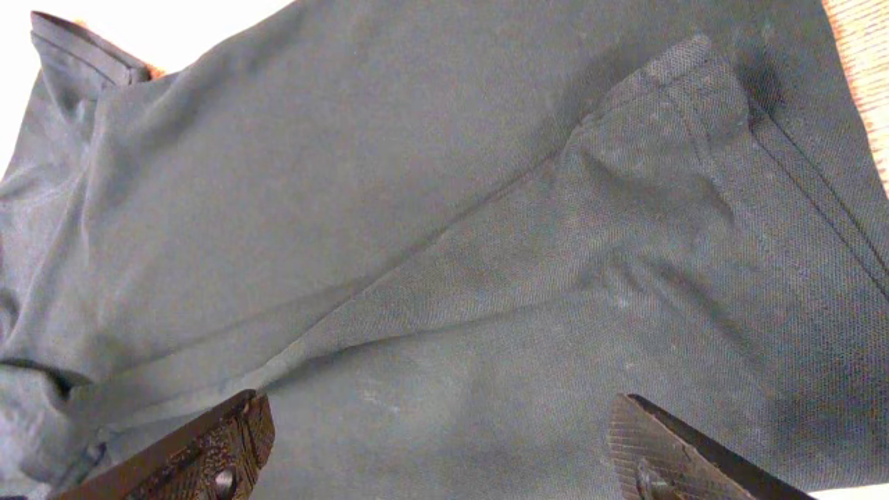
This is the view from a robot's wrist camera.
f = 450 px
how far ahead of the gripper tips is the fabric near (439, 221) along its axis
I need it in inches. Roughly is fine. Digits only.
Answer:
5
